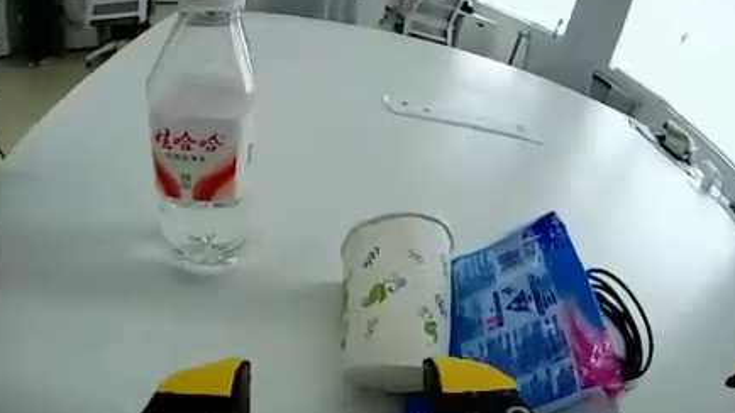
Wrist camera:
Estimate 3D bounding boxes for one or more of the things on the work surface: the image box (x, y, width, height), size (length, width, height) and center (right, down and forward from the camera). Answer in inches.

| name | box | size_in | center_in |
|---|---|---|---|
| white paper cup | [340, 213, 114, 180] | [2.9, 2.1, 2.7] | [0.3, 2.2, 7.0] |

